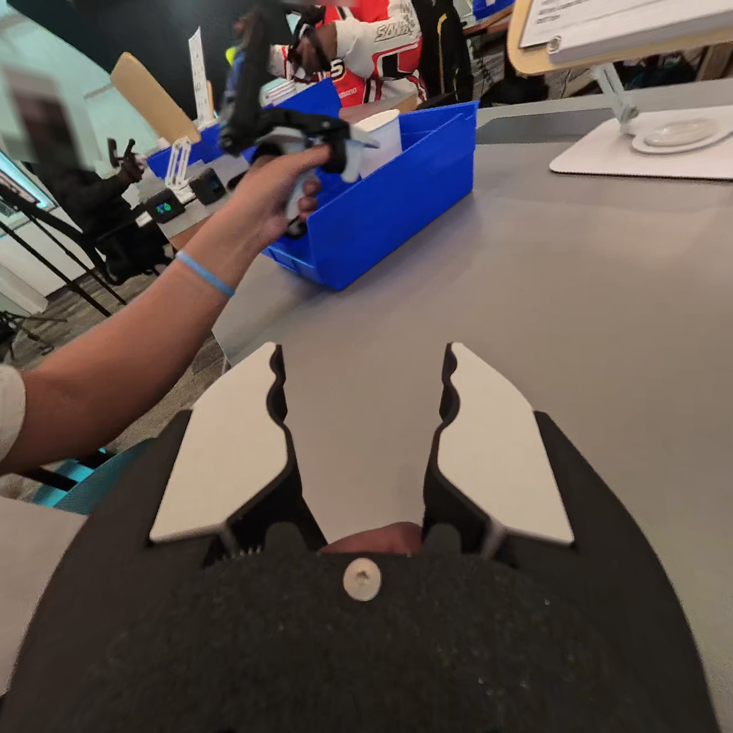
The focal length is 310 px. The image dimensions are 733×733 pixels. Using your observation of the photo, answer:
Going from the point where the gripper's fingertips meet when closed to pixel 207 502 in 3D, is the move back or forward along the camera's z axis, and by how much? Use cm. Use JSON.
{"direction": "back", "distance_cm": 7.9}

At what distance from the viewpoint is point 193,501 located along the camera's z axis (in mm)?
65

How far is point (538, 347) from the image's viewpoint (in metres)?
0.245

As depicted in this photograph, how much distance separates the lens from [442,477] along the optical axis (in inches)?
2.77

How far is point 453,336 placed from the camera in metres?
0.282

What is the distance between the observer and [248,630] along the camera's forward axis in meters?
0.044

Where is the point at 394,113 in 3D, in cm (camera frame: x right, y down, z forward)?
(4.1, -36.6, 44.6)

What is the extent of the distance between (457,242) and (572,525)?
377 mm

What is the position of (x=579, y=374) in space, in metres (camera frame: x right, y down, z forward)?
(0.152, 0.006, 0.219)

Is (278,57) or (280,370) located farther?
(278,57)

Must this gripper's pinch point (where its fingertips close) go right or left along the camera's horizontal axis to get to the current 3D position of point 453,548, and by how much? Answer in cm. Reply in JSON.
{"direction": "right", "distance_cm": 1.7}

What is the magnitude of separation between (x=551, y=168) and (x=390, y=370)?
0.380 meters

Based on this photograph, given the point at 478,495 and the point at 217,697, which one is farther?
the point at 478,495

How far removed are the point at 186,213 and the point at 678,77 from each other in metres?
2.308

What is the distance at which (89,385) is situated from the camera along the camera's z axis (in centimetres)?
31.3

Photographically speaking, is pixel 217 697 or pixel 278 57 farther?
pixel 278 57

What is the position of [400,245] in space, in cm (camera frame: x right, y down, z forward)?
(4.6, -16.4, 41.6)

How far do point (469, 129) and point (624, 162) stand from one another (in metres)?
0.188

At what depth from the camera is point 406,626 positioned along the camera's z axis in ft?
0.145

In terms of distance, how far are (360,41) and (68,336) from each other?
3477mm

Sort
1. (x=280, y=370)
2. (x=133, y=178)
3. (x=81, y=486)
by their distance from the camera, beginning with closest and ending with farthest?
1. (x=280, y=370)
2. (x=81, y=486)
3. (x=133, y=178)

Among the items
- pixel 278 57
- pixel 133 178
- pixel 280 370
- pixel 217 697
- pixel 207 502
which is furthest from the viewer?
pixel 133 178

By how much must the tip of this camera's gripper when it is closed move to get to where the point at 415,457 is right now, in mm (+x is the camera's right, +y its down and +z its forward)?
(36, 75, 76)

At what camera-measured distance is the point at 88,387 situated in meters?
0.312

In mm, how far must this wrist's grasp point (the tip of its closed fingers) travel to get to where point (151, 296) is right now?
295

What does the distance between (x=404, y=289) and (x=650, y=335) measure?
218 millimetres

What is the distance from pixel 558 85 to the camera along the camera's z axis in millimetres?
2746
